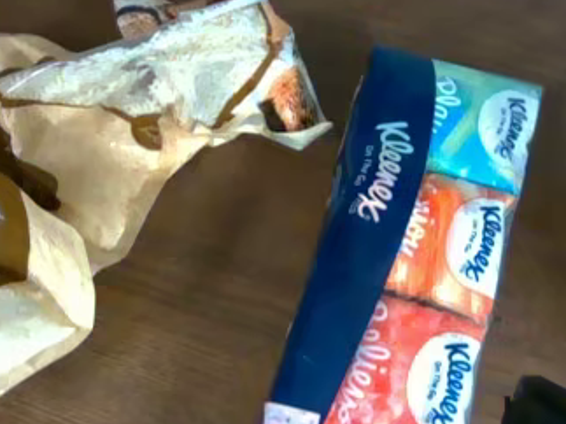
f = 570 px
depth from camera for pixel column 270, row 296 10.5 in
Does the camera see pixel column 400, row 381 at a greater distance than pixel column 77, row 98? no
From this vantage point, how far off is pixel column 76, row 253? 8.3 in
Find the distance between pixel column 141, row 232 and the camera. 10.7 in
How far would I have to move to get from pixel column 298, row 102 to pixel column 76, row 253 in a straight line? 4.5 in
